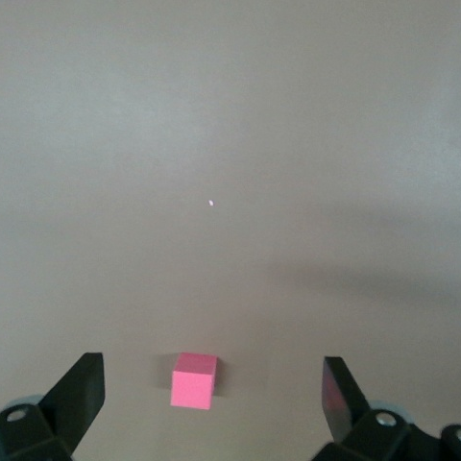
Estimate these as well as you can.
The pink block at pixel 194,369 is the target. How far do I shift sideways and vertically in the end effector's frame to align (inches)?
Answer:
left: 2.3 inches, then down: 7.2 inches
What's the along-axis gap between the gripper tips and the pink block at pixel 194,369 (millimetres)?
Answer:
400 millimetres
